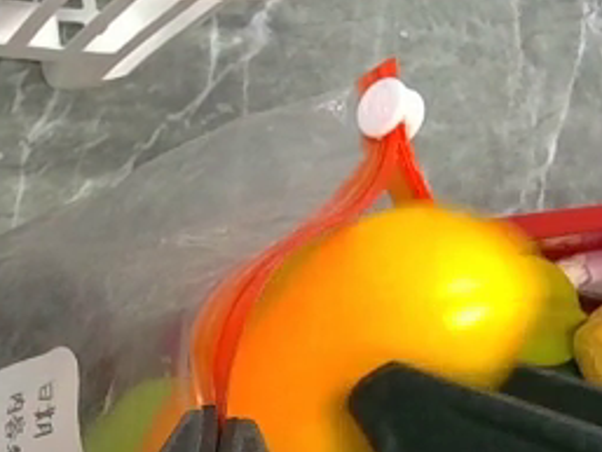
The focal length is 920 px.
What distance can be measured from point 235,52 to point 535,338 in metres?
0.324

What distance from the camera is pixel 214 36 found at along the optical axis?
1.583ft

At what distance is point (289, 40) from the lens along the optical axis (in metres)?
0.510

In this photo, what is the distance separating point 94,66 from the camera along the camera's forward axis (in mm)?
385

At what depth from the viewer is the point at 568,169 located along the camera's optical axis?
2.014ft

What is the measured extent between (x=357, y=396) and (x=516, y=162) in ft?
1.453

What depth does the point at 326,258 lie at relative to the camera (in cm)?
19.0

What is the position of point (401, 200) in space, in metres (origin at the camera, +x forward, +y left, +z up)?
(0.230, -0.025, 0.006)

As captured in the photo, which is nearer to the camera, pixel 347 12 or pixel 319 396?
pixel 319 396

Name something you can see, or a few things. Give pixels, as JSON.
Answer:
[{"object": "white label", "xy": [17, 448]}]

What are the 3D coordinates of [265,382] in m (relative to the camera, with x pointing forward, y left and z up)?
(0.178, 0.007, -0.031)

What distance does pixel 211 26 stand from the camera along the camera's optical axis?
1.584ft

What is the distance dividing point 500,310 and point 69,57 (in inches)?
9.41

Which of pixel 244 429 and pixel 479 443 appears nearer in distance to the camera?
pixel 244 429

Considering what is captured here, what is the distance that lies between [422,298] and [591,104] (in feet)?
1.656

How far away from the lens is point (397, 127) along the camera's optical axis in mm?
235

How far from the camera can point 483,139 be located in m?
0.576
